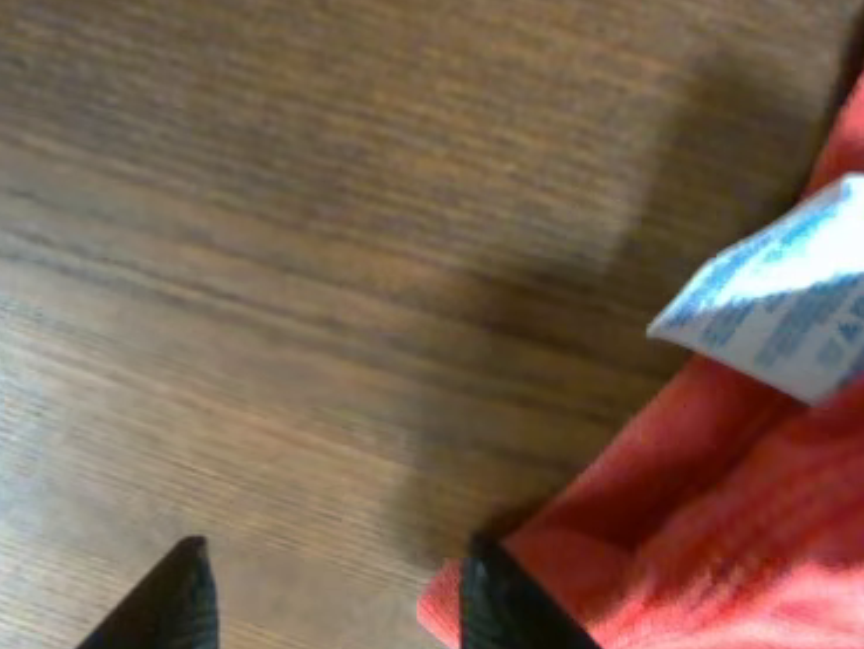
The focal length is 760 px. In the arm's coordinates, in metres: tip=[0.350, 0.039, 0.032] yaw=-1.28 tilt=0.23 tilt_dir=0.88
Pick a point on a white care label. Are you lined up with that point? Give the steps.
White care label: pixel (823, 287)
Where the gripper would land: (367, 437)
Offset right in the picture ≈ 0.068 m
Offset up in the picture ≈ 0.032 m
Picture right, in the arm's axes = (cos(yaw), sin(yaw)) = (cos(-1.28), sin(-1.28)) = (0.287, -0.958)
Picture up, in the arm's axes = (-sin(yaw), cos(yaw)) = (0.958, 0.287)
Move = offset right × picture right + offset up × picture up = 0.068 × (0.287, -0.958) + 0.032 × (0.958, 0.287) = (0.050, -0.056) m
Target = tip + move = (0.350, 0.039) + (0.050, -0.056) = (0.400, -0.017) m
Length of the move = √(0.050² + (-0.056)²) = 0.075 m
Lined up (within 0.02 m)? 0.075 ≥ 0.02, so no
